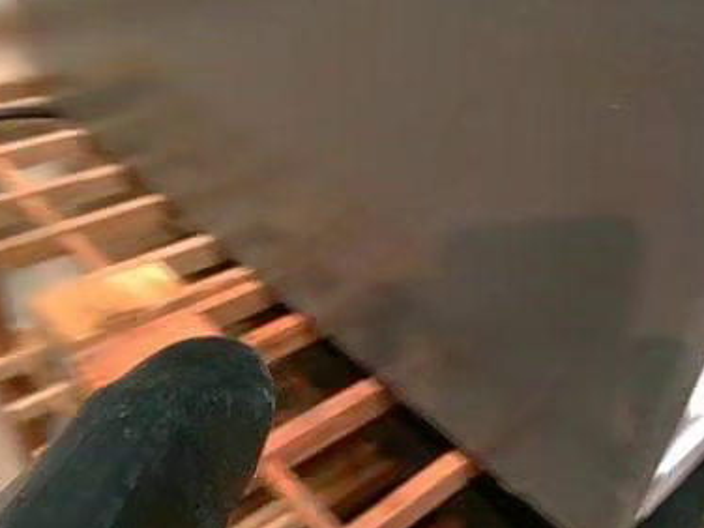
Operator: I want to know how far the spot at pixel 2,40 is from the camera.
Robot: The spot at pixel 2,40 has a depth from the camera of 44.8cm.
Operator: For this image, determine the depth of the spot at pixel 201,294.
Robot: The spot at pixel 201,294 sits 31.4cm from the camera.
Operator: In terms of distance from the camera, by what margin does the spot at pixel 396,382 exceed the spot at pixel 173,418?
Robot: The difference in camera distance, the spot at pixel 396,382 minus the spot at pixel 173,418, is 21.5cm.
